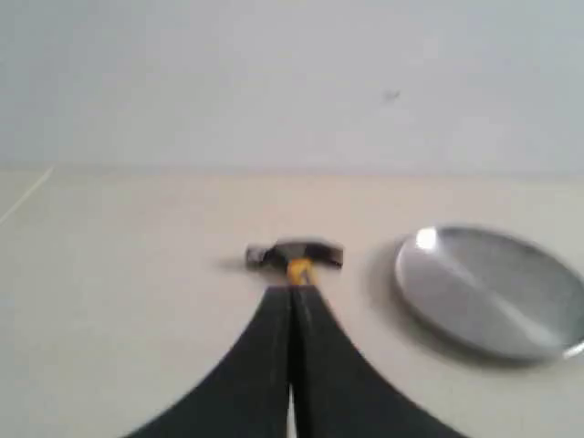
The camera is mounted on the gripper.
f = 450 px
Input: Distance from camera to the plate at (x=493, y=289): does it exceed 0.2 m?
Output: Yes.
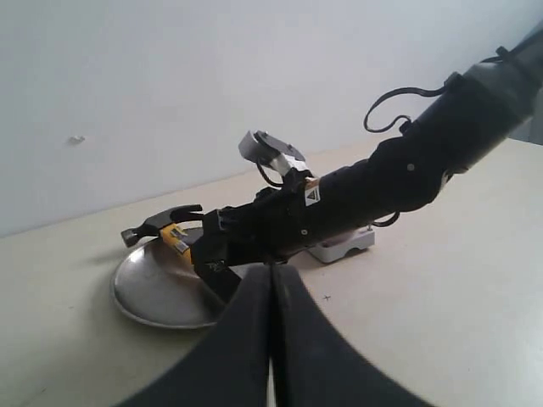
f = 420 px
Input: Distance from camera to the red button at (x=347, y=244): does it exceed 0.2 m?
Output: Yes.
